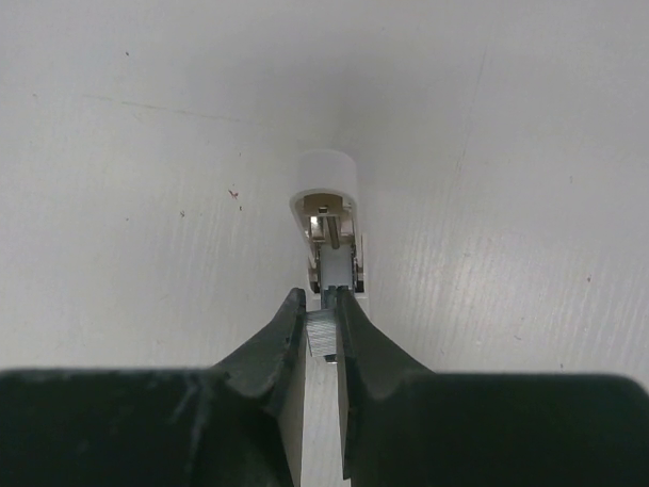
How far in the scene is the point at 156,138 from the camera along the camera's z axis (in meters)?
0.20

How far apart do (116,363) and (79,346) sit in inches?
0.87

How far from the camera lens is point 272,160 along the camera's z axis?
198 millimetres

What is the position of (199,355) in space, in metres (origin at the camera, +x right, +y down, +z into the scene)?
(-0.063, 0.057, 0.209)

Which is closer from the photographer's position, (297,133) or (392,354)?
(392,354)

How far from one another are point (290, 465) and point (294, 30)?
184 millimetres

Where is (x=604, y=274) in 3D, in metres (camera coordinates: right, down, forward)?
(0.128, 0.014, 0.187)

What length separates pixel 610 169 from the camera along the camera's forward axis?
0.18m

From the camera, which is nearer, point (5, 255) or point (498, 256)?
point (498, 256)

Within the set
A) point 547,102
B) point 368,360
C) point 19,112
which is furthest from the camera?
point 19,112

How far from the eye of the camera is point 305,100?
195 mm

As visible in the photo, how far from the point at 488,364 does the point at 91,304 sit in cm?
20.2

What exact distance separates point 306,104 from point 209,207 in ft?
0.22

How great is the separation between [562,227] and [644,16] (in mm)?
95

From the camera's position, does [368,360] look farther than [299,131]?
No

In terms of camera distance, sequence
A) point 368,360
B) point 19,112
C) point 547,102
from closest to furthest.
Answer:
1. point 368,360
2. point 547,102
3. point 19,112

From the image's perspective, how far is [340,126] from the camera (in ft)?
0.64

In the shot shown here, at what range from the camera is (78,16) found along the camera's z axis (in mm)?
203

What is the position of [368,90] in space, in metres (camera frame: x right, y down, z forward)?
(0.020, -0.071, 0.191)

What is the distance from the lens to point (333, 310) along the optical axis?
6.12 inches

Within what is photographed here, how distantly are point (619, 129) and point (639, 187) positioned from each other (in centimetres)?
2.7

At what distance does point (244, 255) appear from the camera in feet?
0.67

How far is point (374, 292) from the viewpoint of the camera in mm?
198
